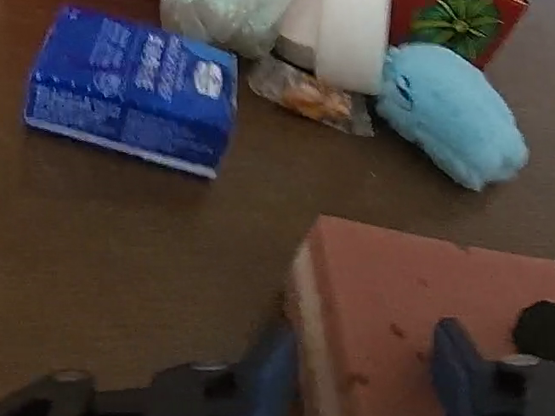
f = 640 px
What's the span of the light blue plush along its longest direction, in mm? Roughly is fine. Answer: Approximately 88 millimeters.
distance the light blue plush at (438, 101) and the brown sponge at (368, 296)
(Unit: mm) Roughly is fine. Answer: Approximately 149 millimeters.
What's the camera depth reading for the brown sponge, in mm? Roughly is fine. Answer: Looks like 173 millimeters.
